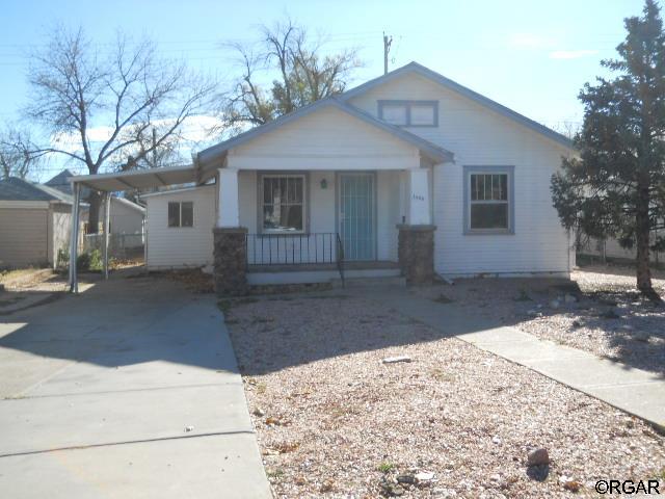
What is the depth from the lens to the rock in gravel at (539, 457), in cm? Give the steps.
Edges: (527, 457), (549, 457)
Real size across the view ≈ 14.4 cm
Size in the image = 549 - 527 = 22 px
Focal length ≈ 640 px
Depth = focal length · real size / size in the image = 640 · 14.4 / 22 = 418.9 cm
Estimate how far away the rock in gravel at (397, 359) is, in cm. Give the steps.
Edges: (382, 360), (411, 358)
Real size across the view ≈ 34.2 cm
Size in the image = √((411 - 382)² + (360 - 358)²) = 29 px
Depth = focal length · real size / size in the image = 640 · 34.2 / 29 = 754.8 cm
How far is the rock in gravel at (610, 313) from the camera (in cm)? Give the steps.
Edges: (600, 314), (620, 314)
Real size across the view ≈ 30.8 cm
Size in the image = 620 - 600 = 20 px
Depth = focal length · real size / size in the image = 640 · 30.8 / 20 = 985.6 cm
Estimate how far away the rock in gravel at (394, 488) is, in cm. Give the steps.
Edges: (381, 490), (404, 490)
Real size across the view ≈ 14.3 cm
Size in the image = 404 - 381 = 23 px
Depth = focal length · real size / size in the image = 640 · 14.3 / 23 = 397.9 cm
